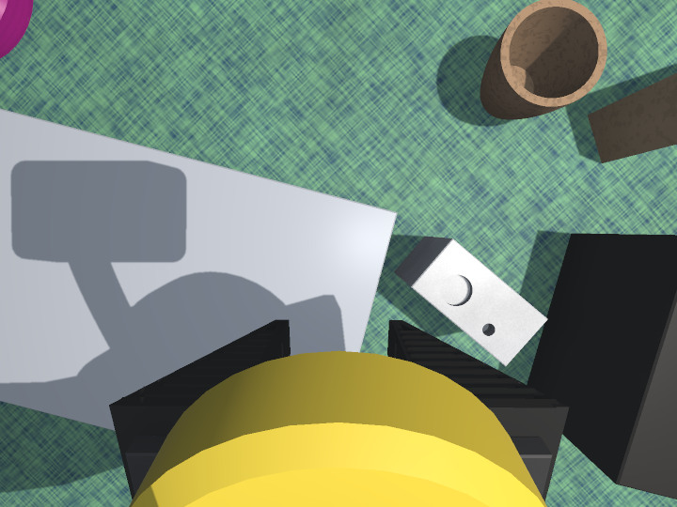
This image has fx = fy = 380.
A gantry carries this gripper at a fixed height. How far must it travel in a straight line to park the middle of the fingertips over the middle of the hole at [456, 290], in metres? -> 0.059 meters.
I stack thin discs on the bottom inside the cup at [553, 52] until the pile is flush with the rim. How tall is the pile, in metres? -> 0.049 meters.
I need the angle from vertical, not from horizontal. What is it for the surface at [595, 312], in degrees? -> 0°.
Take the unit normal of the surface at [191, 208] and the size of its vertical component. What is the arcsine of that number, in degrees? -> 90°.
